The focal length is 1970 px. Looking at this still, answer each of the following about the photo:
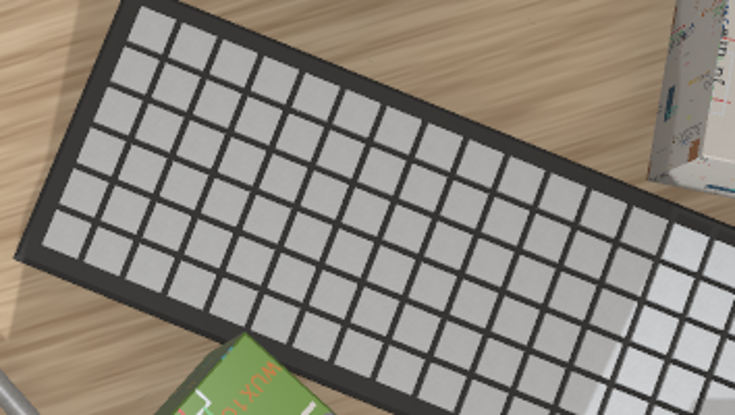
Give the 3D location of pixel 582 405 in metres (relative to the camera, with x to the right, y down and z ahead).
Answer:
(0.090, 0.084, 0.847)

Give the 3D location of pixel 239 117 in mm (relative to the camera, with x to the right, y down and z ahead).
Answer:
(-54, -39, 840)

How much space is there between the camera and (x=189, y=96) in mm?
838

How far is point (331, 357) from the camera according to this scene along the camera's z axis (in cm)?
83.7

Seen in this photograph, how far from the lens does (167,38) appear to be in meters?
0.84

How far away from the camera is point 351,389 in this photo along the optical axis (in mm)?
837

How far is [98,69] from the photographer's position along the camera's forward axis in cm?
83.7

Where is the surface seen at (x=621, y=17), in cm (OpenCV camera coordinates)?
(11.2, -8.4, 88.5)

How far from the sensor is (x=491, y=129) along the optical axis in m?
0.86

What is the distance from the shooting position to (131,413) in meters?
0.84

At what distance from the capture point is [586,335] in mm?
850

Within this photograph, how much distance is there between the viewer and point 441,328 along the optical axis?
84.5 cm
